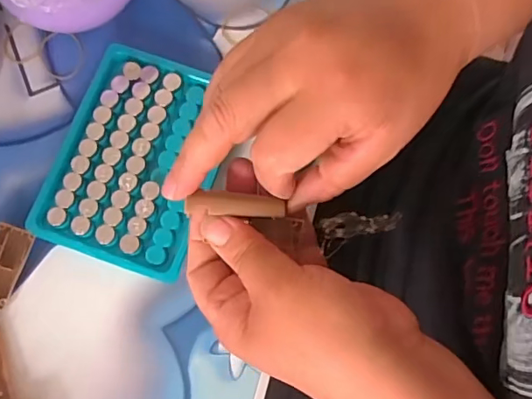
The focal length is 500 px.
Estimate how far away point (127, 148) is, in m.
0.300
